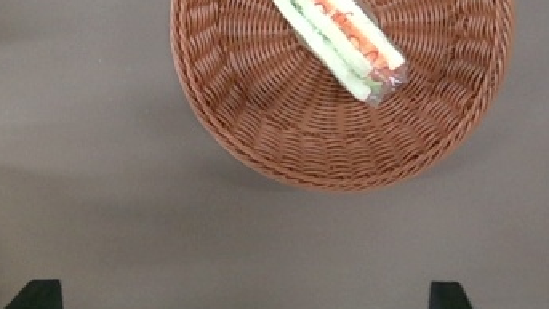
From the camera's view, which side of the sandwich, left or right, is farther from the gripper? right
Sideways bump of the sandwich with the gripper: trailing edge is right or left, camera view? left
